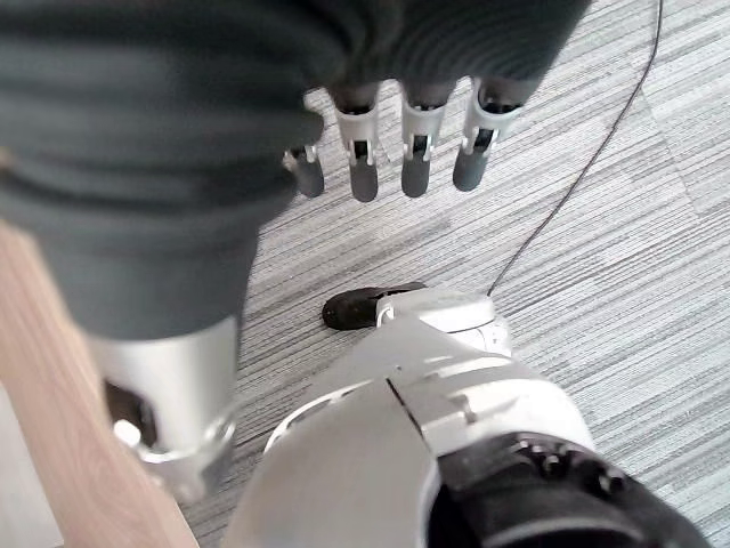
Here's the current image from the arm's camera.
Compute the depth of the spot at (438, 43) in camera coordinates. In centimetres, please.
7.6 centimetres
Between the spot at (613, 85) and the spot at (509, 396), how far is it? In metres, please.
0.690 metres
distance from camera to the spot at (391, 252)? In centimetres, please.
58.1 centimetres
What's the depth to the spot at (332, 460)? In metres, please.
0.128 metres
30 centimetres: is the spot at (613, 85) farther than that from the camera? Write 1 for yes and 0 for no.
1
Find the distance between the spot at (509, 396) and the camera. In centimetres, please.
13.2 centimetres
